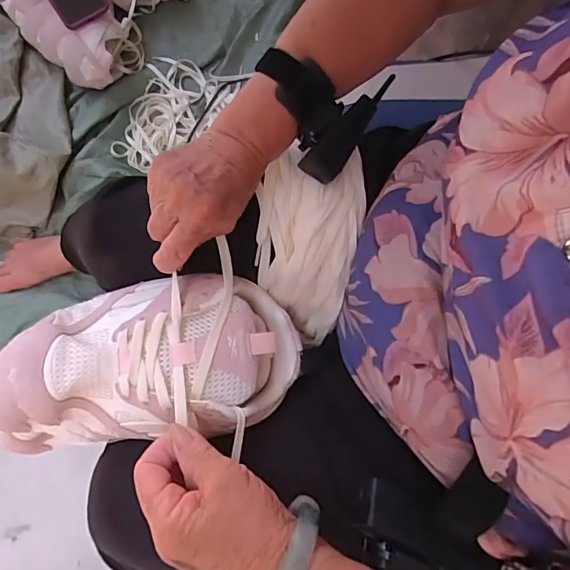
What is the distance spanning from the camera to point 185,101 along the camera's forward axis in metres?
0.778

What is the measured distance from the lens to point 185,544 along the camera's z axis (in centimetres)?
26.1

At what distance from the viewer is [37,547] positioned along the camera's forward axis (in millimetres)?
671

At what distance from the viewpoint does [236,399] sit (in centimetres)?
34.2

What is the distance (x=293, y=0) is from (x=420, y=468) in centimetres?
83.9

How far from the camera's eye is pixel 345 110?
347mm

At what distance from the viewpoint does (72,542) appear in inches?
26.77

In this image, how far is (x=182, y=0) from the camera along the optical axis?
2.598ft

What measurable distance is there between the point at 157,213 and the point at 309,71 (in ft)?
0.483

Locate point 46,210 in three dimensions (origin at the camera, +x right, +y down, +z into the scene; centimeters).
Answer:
(-39.8, -12.3, 68.2)

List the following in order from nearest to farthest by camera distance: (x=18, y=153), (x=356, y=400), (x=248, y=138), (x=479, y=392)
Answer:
(x=479, y=392), (x=248, y=138), (x=356, y=400), (x=18, y=153)

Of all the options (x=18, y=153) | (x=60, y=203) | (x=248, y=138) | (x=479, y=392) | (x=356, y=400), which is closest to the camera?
(x=479, y=392)

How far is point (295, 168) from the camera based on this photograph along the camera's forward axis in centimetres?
36.5

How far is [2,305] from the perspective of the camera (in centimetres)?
68.6

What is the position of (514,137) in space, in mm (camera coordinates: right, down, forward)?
(109, -73, 228)

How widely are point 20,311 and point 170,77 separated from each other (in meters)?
0.491

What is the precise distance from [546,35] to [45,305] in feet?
2.341

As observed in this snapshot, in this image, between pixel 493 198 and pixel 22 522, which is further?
pixel 22 522

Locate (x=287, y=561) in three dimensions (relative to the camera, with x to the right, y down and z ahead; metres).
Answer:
(-0.002, 0.142, 0.259)

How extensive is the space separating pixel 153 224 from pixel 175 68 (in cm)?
58.1

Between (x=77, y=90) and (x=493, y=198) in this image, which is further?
(x=77, y=90)

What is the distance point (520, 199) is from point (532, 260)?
0.096 ft

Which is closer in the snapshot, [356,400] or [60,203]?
[356,400]
